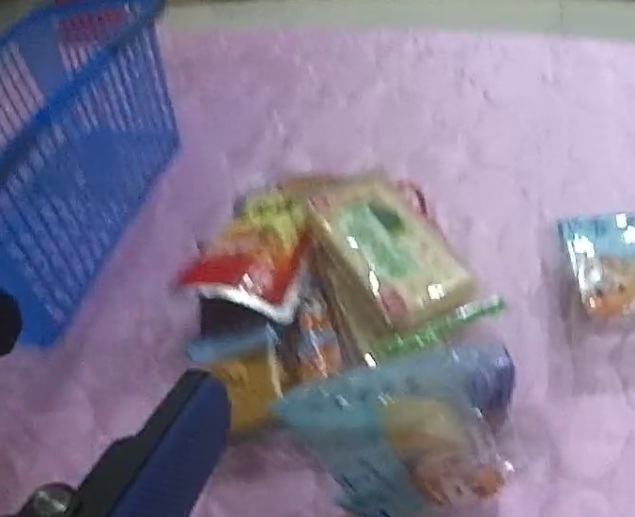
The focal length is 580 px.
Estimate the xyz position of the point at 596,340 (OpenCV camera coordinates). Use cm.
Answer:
(14.6, 4.6, 27.9)

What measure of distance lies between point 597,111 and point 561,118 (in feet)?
0.107

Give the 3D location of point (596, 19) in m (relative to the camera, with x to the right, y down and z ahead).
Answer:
(0.660, -0.589, 1.202)

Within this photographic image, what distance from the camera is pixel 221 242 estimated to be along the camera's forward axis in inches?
12.94

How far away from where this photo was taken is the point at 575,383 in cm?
26.7

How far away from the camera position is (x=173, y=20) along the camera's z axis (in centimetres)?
161.3

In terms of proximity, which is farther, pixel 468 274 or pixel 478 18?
pixel 478 18

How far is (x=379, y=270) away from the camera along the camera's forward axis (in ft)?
0.964

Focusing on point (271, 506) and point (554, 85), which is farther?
point (554, 85)

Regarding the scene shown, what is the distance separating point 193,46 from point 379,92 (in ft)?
0.765

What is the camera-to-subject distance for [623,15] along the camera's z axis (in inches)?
47.24

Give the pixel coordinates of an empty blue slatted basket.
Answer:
(35, 155)

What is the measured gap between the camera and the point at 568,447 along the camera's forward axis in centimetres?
24.7

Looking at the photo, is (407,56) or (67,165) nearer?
(67,165)

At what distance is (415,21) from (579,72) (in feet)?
3.240

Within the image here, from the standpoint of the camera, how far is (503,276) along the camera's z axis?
321 millimetres

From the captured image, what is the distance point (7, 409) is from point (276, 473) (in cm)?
19.3

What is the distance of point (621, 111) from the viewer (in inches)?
15.32
